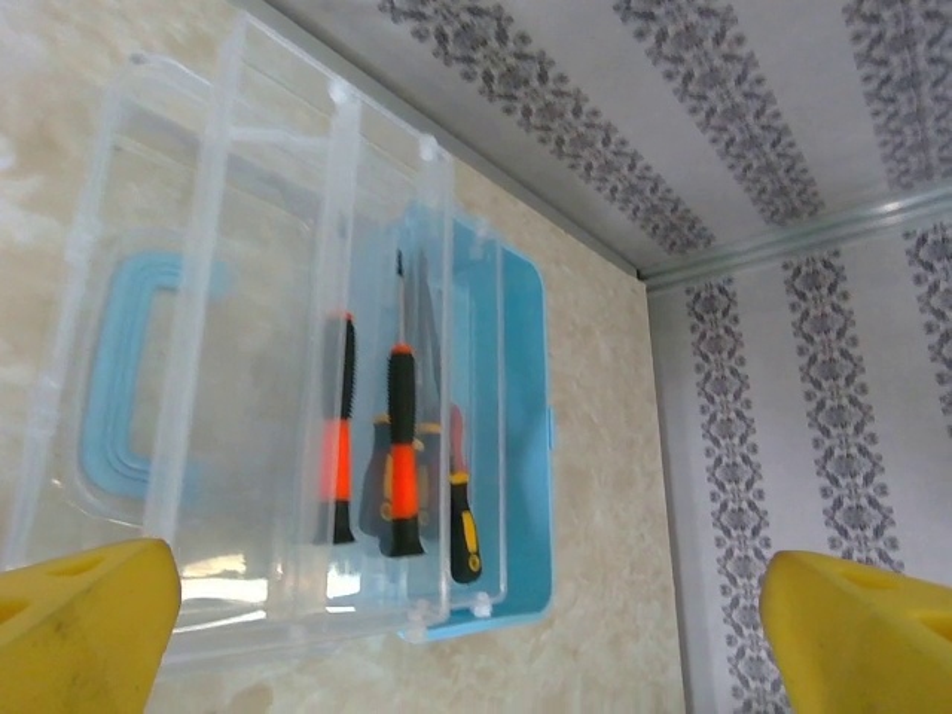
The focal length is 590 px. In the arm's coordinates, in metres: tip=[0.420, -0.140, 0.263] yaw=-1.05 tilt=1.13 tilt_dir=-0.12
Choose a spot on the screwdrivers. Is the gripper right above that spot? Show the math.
Screwdrivers: pixel (399, 448)
Going straight down, the gripper lands at: (3, 571)
Error right in the picture ≈ 0.105 m
Error up in the picture ≈ 0.054 m
Picture right, in the arm's axes = (cos(yaw), sin(yaw)) = (cos(-1.05), sin(-1.05)) = (0.498, -0.867)
Picture up, in the arm's axes = (-sin(yaw), cos(yaw)) = (0.867, 0.498)
Move = error right × picture right + error up × picture up = 0.105 × (0.498, -0.867) + 0.054 × (0.867, 0.498) = (0.099, -0.064) m
Target = tip + move = (0.420, -0.140) + (0.099, -0.064) = (0.519, -0.204) m
Distance to move = √(0.099² + (-0.064)²) = 0.118 m
Lined up (within 0.02 m)? 0.118 ≥ 0.02, so no
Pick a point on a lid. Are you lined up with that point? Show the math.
Lid: pixel (225, 298)
Going straight down, the gripper lands at: (3, 571)
Error right in the picture ≈ 0.070 m
Error up in the picture ≈ 0.150 m
Picture right, in the arm's axes = (cos(yaw), sin(yaw)) = (cos(-1.05), sin(-1.05)) = (0.498, -0.867)
Picture up, in the arm's axes = (-sin(yaw), cos(yaw)) = (0.867, 0.498)
Move = error right × picture right + error up × picture up = 0.070 × (0.498, -0.867) + 0.150 × (0.867, 0.498) = (0.165, 0.014) m
Target = tip + move = (0.420, -0.140) + (0.165, 0.014) = (0.585, -0.126) m
Distance to move = √(0.165² + 0.014²) = 0.166 m
Lined up (within 0.02 m)? 0.166 ≥ 0.02, so no
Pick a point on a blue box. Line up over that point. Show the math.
Blue box: pixel (524, 448)
Going straight down, the gripper lands at: (3, 571)
Error right in the picture ≈ 0.293 m
Error up in the picture ≈ 0.093 m
Picture right, in the arm's axes = (cos(yaw), sin(yaw)) = (cos(-1.05), sin(-1.05)) = (0.498, -0.867)
Picture up, in the arm's axes = (-sin(yaw), cos(yaw)) = (0.867, 0.498)
Move = error right × picture right + error up × picture up = 0.293 × (0.498, -0.867) + 0.093 × (0.867, 0.498) = (0.227, -0.208) m
Target = tip + move = (0.420, -0.140) + (0.227, -0.208) = (0.647, -0.348) m
Distance to move = √(0.227² + (-0.208)²) = 0.308 m
Already lined up (within 0.02 m)? 0.308 ≥ 0.02, so no
